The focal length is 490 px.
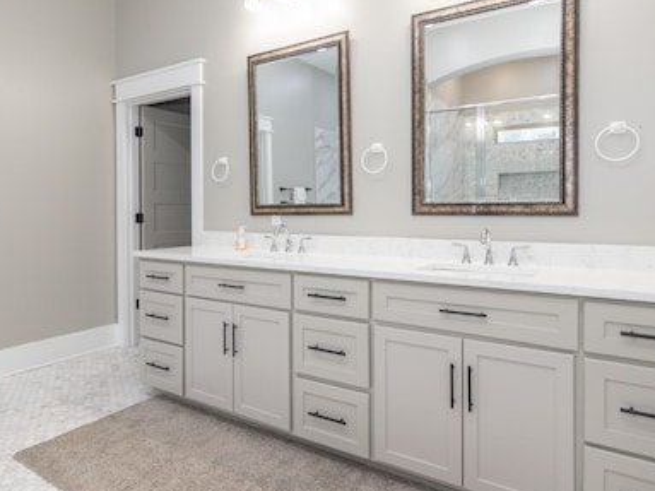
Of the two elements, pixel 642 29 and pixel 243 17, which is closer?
pixel 642 29

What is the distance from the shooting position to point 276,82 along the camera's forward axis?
2898mm

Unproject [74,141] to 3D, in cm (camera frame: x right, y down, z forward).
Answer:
(-188, -77, 354)

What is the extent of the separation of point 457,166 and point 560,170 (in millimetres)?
434

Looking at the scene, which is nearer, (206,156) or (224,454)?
(224,454)

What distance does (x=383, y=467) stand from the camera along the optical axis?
80.5 inches

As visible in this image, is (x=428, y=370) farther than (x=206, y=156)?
No

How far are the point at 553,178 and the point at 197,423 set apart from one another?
6.82ft

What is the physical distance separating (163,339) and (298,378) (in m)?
0.97

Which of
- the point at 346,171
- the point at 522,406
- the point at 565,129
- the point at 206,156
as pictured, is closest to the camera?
the point at 522,406

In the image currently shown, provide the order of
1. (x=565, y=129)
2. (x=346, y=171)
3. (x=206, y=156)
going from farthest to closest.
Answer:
1. (x=206, y=156)
2. (x=346, y=171)
3. (x=565, y=129)

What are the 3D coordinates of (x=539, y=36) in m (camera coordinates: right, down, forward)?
(0.90, -0.89, 2.08)

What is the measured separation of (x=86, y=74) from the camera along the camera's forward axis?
3.60 meters

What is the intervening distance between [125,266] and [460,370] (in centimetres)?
295

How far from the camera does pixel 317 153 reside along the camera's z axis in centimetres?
271

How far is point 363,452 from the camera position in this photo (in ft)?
6.62

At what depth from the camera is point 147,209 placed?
155 inches

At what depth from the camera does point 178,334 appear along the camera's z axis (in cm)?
266

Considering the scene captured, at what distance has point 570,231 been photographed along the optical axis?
2061 mm

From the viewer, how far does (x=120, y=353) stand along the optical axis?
3.70 m

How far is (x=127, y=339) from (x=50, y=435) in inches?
60.0

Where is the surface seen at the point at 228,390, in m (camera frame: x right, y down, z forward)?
(-0.50, 0.73, 2.44)

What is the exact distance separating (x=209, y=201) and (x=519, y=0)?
2129 millimetres
